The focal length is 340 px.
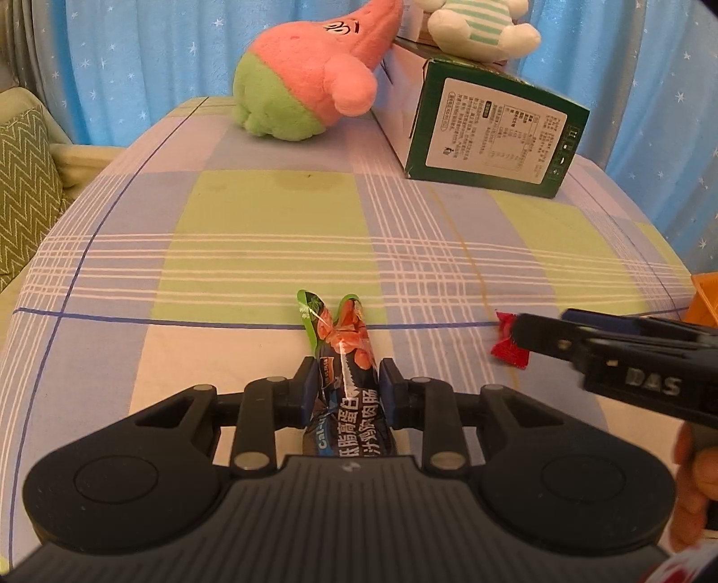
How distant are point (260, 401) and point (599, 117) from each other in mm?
766

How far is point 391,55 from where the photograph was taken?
1.156 feet

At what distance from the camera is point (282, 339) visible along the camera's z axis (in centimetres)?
18.8

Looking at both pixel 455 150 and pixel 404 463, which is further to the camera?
pixel 455 150

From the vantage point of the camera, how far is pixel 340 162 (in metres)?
0.33

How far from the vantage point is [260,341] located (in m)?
0.18

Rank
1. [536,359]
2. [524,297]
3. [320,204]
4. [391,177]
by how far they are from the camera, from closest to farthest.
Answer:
[536,359], [524,297], [320,204], [391,177]

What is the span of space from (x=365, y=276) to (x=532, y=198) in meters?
0.26

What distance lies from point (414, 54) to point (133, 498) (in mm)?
367

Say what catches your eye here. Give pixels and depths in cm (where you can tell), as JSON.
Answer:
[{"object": "green carton", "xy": [493, 130], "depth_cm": 28.9}, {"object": "dark sausage snack packet", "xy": [345, 354], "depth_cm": 14.8}, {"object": "checked tablecloth", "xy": [269, 233], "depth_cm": 24.3}, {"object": "white plush toy", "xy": [480, 27], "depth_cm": 23.1}, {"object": "candy", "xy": [509, 347]}]

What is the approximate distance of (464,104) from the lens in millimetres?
269

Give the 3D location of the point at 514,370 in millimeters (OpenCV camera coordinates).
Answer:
(106, 55, 192)

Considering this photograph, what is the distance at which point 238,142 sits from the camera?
0.34 meters

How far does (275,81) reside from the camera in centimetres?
29.1

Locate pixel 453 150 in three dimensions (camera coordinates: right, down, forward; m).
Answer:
(0.102, -0.132, 0.305)

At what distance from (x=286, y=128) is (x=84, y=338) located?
0.28m

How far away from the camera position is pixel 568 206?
0.35m

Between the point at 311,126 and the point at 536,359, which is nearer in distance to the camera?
the point at 536,359
